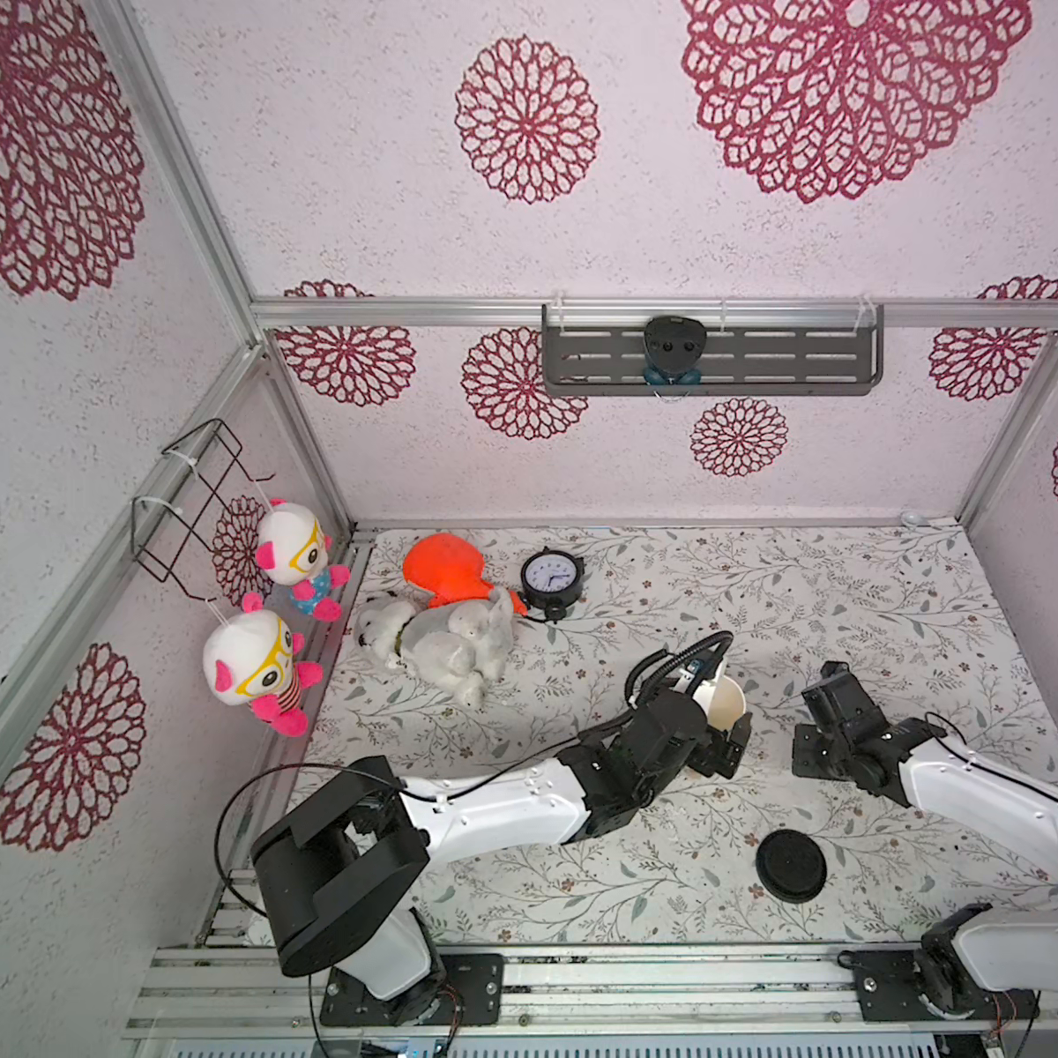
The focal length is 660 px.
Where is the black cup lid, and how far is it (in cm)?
(791, 863), 83.8 cm
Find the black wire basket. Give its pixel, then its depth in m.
(179, 529), 0.770 m
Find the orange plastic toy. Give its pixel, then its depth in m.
(450, 566), 1.081 m
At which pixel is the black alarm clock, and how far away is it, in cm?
(553, 579), 111.8 cm
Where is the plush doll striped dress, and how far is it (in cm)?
(250, 658), 81.6 cm
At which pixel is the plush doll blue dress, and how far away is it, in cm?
(293, 547), 95.8 cm
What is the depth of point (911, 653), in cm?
106.0
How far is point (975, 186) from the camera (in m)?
0.84
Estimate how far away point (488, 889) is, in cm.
83.0
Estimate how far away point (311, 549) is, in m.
0.97
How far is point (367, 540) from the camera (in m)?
1.25
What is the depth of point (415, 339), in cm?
99.3
